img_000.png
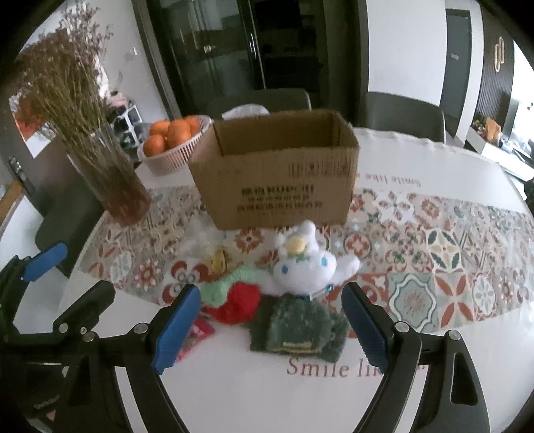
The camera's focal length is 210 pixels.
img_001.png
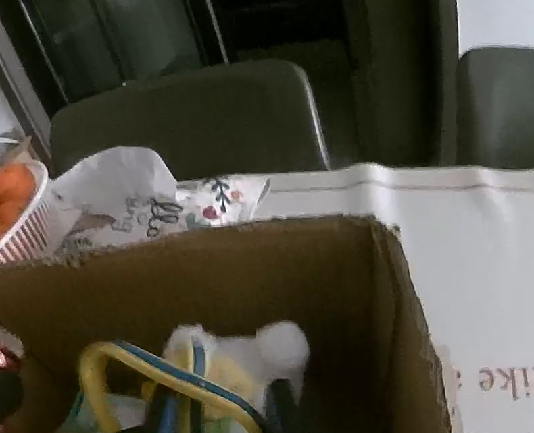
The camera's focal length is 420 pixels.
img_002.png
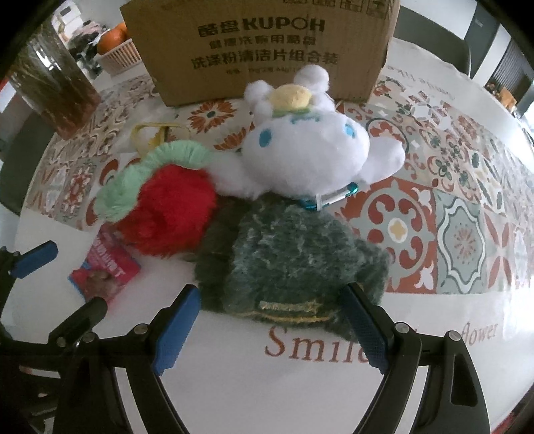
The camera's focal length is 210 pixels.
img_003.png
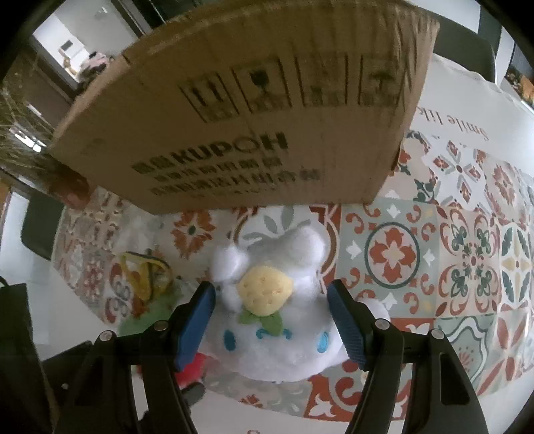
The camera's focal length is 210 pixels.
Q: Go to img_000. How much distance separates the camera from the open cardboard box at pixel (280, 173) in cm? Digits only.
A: 25.9
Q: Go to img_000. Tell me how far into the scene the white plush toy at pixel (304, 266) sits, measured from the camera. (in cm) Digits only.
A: 24.5
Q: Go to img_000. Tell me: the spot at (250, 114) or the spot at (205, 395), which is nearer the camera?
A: spot at (205, 395)
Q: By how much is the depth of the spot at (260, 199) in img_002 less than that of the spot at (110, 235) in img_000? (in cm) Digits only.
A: 29.3
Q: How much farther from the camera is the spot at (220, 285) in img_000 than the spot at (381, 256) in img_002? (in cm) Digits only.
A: 11.9
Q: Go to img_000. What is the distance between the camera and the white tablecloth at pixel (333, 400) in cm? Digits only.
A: 18.5
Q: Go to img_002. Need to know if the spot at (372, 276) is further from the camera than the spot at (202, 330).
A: No.
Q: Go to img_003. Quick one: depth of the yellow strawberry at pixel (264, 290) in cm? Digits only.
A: 9.8
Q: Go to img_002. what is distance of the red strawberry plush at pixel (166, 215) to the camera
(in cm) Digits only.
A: 10.5
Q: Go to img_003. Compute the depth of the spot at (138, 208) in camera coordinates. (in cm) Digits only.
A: 23.0
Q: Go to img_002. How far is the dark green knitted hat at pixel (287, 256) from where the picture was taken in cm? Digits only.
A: 11.3
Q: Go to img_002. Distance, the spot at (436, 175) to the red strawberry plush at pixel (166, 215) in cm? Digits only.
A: 24.1
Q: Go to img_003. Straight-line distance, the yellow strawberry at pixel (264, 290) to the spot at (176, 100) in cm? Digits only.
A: 9.6
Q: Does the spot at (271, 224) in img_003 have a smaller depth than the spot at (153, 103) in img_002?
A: Yes.
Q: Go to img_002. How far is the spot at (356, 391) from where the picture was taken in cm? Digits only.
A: 11.2
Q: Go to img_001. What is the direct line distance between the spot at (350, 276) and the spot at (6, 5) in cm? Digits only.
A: 165.0
